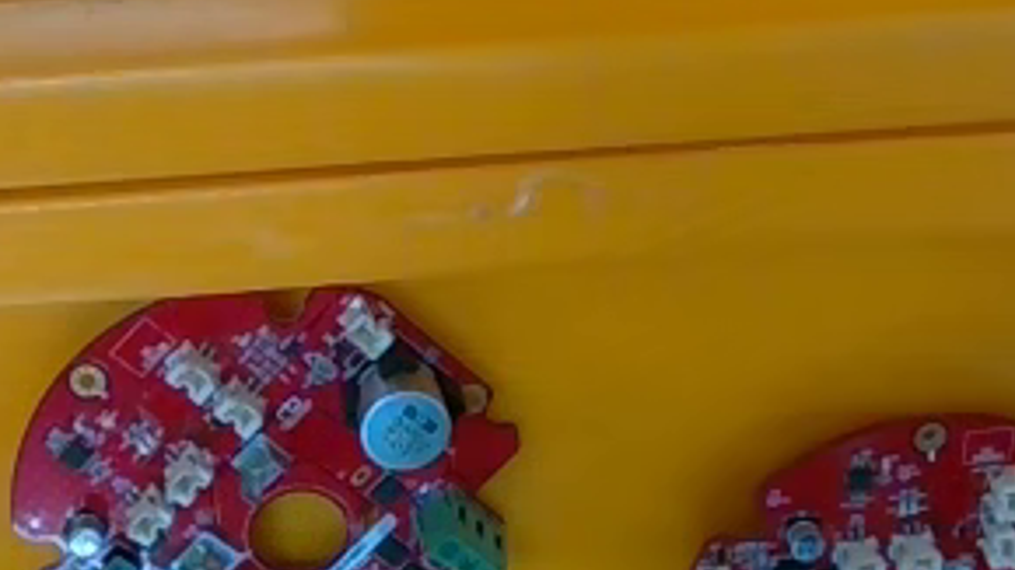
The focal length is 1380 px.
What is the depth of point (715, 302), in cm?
26.0
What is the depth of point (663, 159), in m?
0.186
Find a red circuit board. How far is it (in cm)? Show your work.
Position in the image: (113, 424)
Edge pixels: (15, 491), (477, 491)
Size in the image = 477 − 15 = 462 px
Physical size ≈ 8.6 cm
Distance = focal length × physical size ÷ size in the image = 1380 × 8.6 ÷ 462 = 25.7 cm
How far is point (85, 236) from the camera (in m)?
0.186
